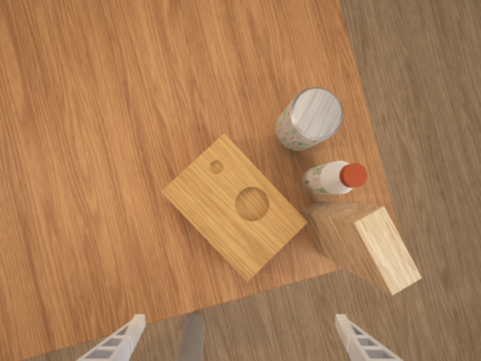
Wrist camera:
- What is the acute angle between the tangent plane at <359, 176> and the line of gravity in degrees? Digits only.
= 90
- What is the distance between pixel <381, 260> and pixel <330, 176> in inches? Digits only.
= 5
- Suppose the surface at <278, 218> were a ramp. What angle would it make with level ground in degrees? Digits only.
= 0
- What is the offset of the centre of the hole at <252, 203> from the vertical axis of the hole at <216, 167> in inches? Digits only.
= 3
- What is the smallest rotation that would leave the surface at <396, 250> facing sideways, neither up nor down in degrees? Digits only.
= 90
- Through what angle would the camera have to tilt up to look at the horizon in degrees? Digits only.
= 85
